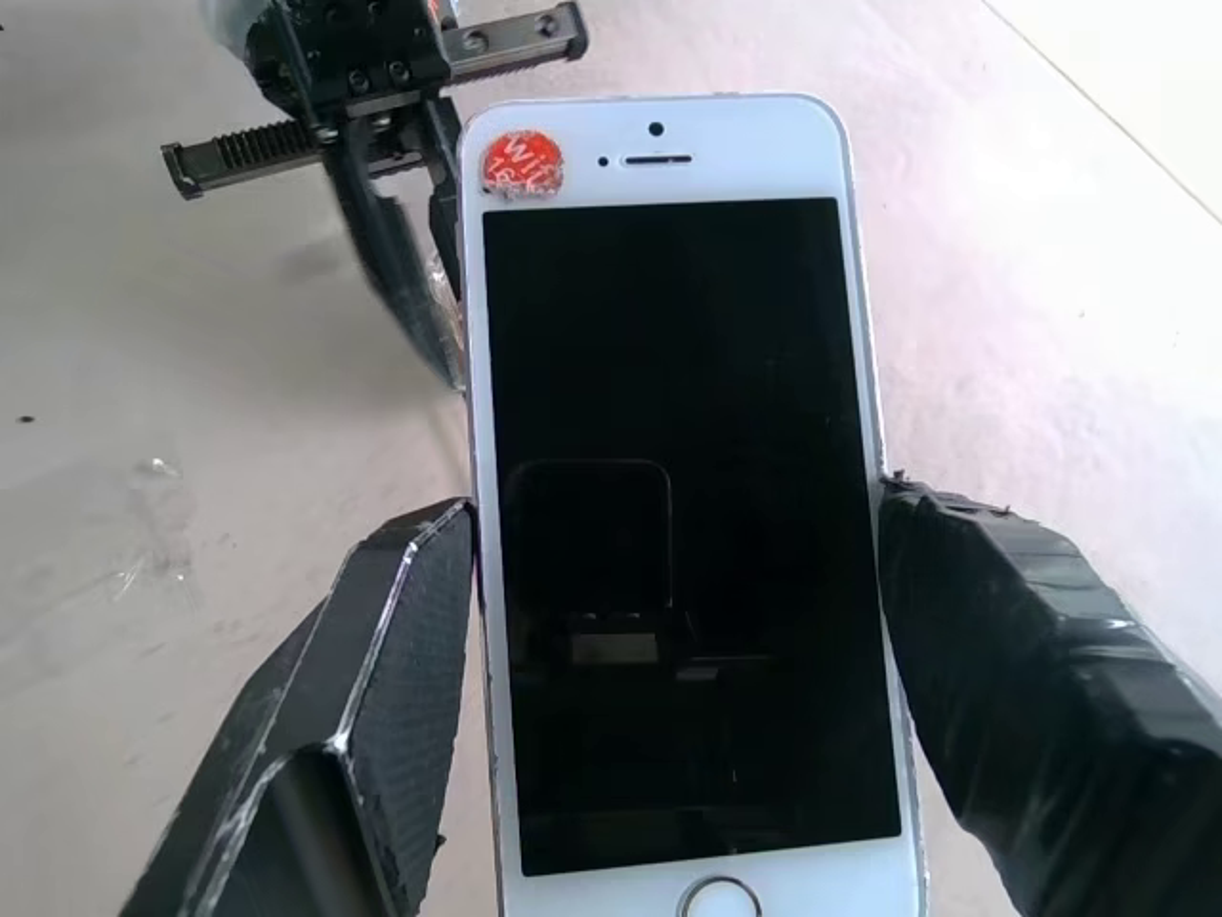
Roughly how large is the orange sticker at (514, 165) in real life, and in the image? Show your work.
Physical size ≈ 1.2 cm
Opposite edges: (482, 165), (564, 165)
Apparent size = 564 − 482 = 82 px
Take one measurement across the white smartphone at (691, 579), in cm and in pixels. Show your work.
Physical size ≈ 10.7 cm
Opposite edges: (661, 97), (711, 877)
Apparent size = √((711 − 661)² + (877 − 97)²) = 782 px
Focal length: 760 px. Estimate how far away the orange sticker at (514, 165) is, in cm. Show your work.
Distance = focal length × physical size ÷ apparent size = 760 × 1.2 ÷ 82 = 11.1 cm
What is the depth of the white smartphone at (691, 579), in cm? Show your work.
Distance = focal length × physical size ÷ apparent size = 760 × 10.7 ÷ 782 = 10.4 cm
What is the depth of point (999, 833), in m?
0.069
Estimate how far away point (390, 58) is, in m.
0.177
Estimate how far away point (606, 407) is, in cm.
10.3
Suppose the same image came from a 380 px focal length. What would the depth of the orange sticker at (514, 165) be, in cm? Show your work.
Distance = focal length × physical size ÷ apparent size = 380 × 1.2 ÷ 82 = 5.6 cm
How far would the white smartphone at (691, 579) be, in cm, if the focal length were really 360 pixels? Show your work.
Distance = focal length × physical size ÷ apparent size = 360 × 10.7 ÷ 782 = 4.9 cm
